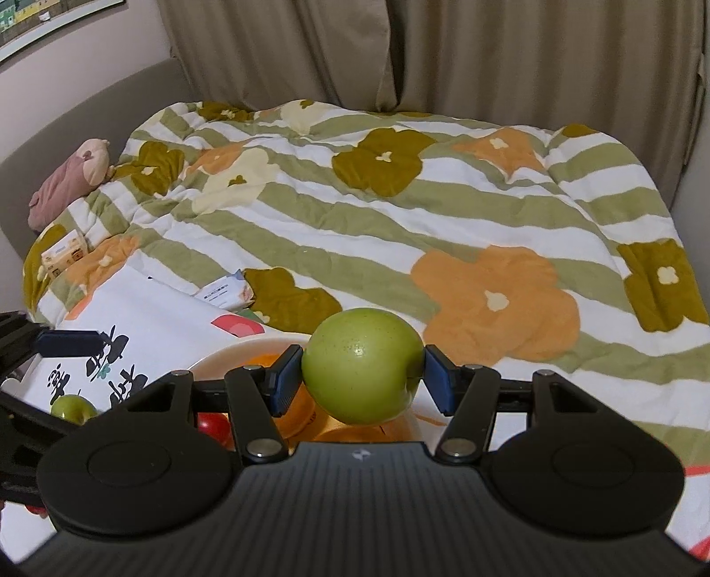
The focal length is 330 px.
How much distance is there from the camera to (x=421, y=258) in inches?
21.98

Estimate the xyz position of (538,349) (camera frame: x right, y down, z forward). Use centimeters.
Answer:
(25.7, 10.9, 41.7)

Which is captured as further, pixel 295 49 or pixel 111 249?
pixel 295 49

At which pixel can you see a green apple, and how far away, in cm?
(363,365), 11.5 cm

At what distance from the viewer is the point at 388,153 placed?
2.556 feet

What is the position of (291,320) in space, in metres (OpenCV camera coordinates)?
(-0.108, 0.075, 0.518)

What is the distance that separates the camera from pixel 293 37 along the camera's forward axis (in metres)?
0.966

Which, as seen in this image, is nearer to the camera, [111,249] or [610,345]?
[610,345]

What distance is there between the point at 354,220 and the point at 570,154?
598 mm

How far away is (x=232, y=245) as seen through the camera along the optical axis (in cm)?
67.8

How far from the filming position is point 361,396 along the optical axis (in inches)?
4.44

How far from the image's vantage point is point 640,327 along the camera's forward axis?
15.32 inches

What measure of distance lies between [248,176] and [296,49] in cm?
58.9

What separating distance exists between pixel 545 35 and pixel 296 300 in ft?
3.354

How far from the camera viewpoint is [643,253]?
486 millimetres

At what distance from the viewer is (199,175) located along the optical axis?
89.3cm

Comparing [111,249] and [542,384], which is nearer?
[542,384]

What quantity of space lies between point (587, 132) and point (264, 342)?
0.908 meters
